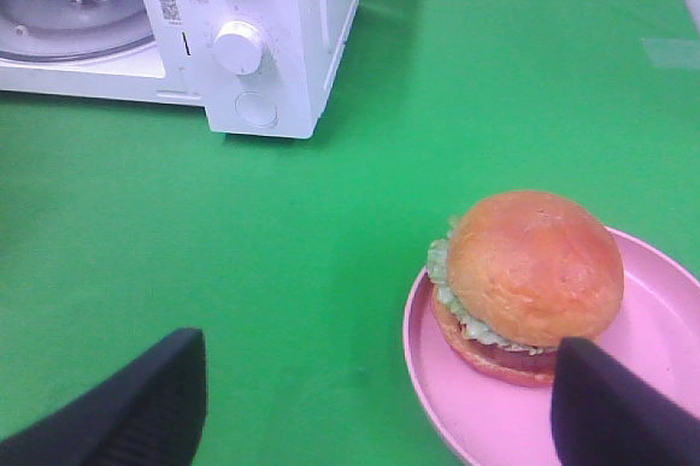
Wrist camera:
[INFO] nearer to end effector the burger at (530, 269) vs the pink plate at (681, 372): the burger
